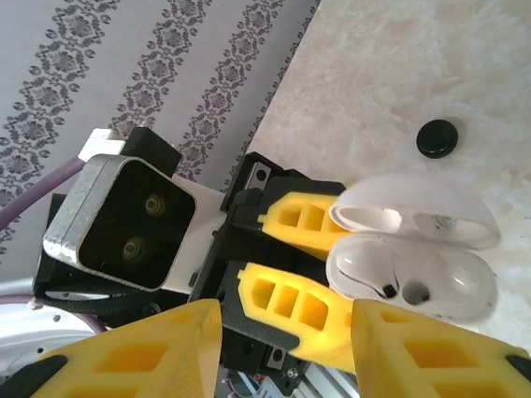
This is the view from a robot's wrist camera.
- Tell me whether the socket sits left of the fingers. (yes/no)
- No
- The gripper must shift which way to line up with the charging case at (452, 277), left or right?
- Right
- Could you estimate how far the charging case is from the camera? Roughly is fine.
- Approximately 10cm
